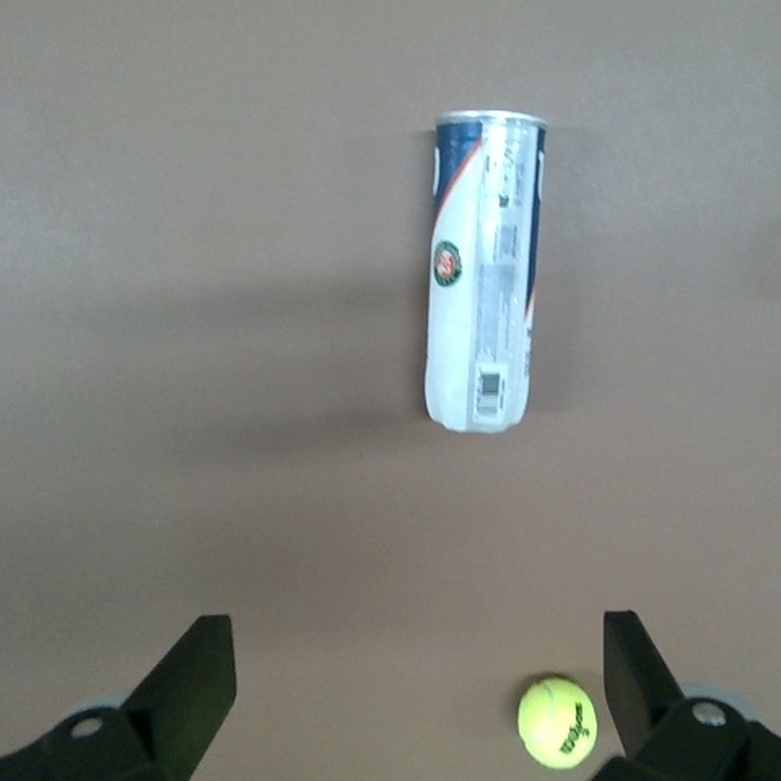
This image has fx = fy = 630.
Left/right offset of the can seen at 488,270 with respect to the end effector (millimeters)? 31 to the right
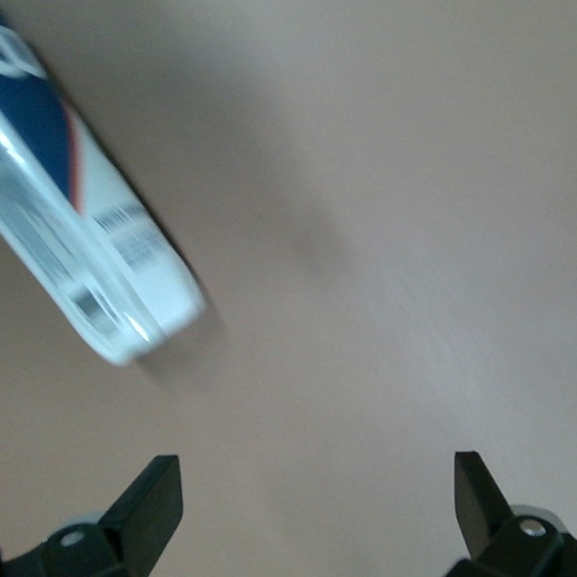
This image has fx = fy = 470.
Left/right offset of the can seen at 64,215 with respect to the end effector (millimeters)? 144 to the left
